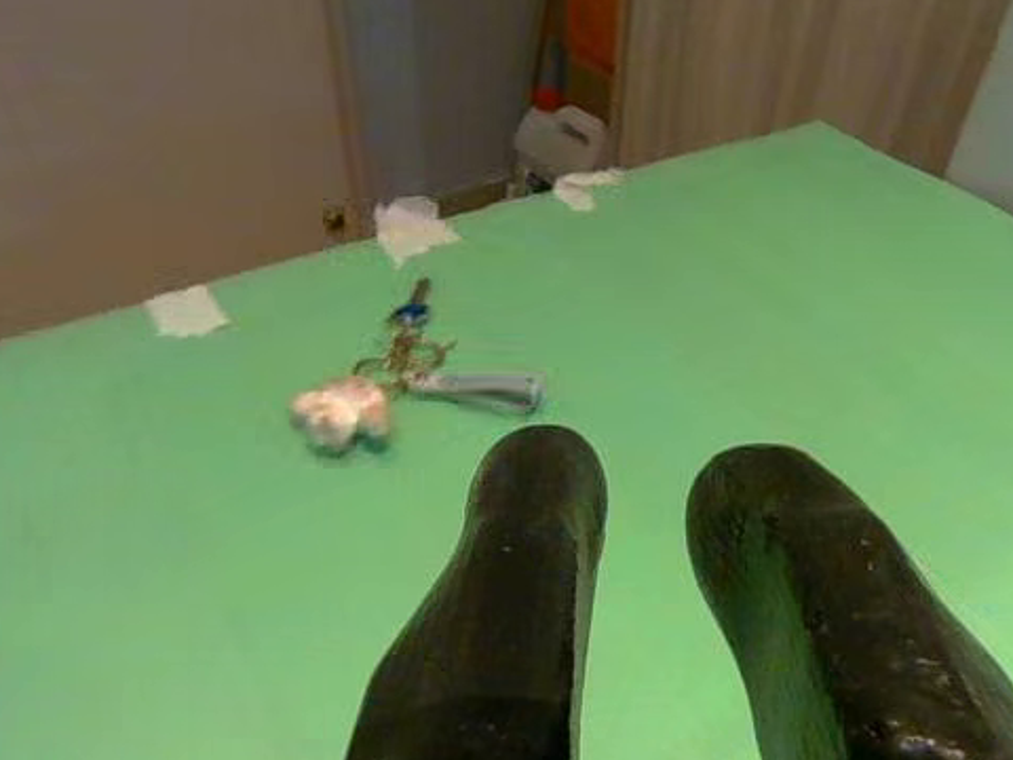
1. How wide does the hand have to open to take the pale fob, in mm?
My estimate is 39 millimeters.
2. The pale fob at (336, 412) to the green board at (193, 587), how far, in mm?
Straight line: 93 millimeters.
